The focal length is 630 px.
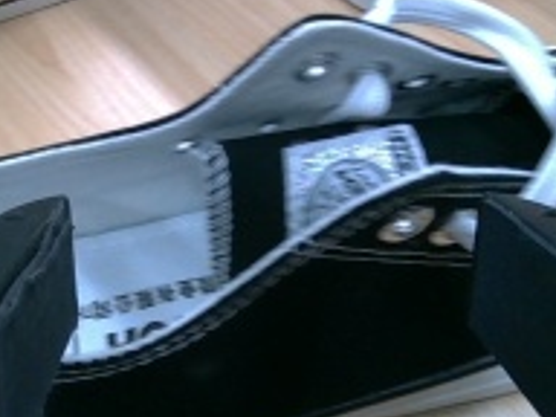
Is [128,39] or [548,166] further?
[128,39]

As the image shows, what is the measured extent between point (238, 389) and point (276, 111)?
6.4 centimetres

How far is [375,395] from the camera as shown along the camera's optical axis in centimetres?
14.6

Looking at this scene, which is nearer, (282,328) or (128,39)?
(282,328)

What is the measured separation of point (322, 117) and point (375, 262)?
43mm

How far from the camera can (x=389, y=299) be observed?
0.135 m

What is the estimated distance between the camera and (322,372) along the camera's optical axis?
13.8cm

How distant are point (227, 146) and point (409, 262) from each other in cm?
5.2

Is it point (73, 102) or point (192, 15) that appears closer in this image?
point (73, 102)

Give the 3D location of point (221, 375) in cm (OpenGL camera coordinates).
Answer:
(-1.2, -3.4, -12.8)

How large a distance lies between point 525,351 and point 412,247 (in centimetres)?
3.7

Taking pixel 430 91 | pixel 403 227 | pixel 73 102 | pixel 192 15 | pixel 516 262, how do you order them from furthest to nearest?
pixel 192 15 > pixel 73 102 > pixel 430 91 > pixel 403 227 > pixel 516 262

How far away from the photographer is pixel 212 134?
0.150 m

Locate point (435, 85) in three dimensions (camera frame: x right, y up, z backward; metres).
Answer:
(0.039, 0.031, -0.160)

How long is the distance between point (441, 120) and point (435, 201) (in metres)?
0.050

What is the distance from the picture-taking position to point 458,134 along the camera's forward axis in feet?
0.522

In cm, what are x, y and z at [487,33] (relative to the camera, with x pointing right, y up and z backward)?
(5.2, 4.4, -16.1)

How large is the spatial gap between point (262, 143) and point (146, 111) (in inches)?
2.89

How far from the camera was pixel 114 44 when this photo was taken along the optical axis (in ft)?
0.734

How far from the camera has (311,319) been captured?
0.428 feet

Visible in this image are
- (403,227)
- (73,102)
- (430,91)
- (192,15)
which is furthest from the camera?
(192,15)

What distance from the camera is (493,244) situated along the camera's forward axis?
0.315 feet

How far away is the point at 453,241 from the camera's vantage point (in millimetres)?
119
